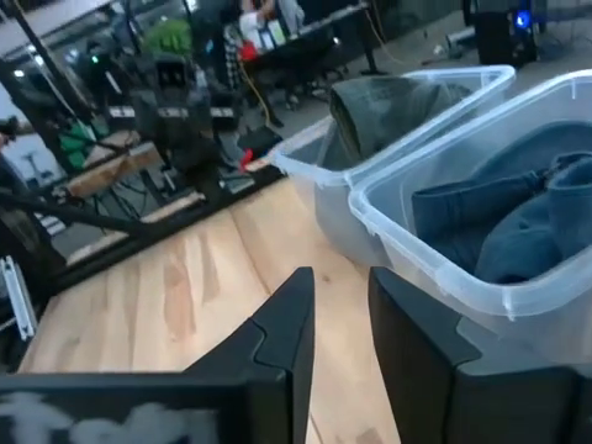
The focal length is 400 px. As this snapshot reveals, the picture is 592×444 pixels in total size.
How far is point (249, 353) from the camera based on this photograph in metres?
0.062

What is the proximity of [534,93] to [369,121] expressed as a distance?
20.3cm

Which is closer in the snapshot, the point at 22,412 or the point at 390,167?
the point at 22,412

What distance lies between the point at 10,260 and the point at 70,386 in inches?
33.69

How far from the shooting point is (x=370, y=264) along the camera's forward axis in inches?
18.58

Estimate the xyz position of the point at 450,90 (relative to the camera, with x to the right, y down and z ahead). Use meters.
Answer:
(0.190, -0.161, 0.483)

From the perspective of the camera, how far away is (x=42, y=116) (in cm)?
211.7

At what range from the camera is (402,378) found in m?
0.083

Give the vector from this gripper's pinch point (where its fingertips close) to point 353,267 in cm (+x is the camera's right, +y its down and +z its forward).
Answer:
(5.6, 3.7, 38.3)

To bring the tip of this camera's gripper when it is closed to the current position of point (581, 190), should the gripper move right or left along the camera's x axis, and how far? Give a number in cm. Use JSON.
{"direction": "right", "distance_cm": 12.5}

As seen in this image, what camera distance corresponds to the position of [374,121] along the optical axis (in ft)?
1.677

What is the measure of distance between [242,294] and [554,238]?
40.4cm

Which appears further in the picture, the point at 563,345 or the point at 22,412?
the point at 563,345

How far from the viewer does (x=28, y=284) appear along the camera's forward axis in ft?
2.508

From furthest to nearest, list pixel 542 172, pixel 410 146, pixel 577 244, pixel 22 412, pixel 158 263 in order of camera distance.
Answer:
1. pixel 158 263
2. pixel 410 146
3. pixel 542 172
4. pixel 577 244
5. pixel 22 412

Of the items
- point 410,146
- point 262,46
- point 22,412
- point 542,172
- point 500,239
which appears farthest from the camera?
point 262,46

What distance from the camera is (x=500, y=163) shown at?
33.2 centimetres

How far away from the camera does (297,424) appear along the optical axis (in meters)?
0.069

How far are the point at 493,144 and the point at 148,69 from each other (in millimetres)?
506

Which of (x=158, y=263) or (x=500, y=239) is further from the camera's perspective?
(x=158, y=263)

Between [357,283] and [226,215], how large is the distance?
1.292 ft

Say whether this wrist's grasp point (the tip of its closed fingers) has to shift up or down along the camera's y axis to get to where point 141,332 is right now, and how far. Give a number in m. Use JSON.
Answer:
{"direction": "down", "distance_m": 0.134}

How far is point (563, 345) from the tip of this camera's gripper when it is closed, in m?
0.171

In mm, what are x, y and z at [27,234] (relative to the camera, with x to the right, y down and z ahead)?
(-507, 25, 771)

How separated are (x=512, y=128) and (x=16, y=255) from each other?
0.817 meters

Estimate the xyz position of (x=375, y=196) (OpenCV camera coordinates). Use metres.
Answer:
(0.066, -0.021, 0.327)

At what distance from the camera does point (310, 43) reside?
4622 millimetres
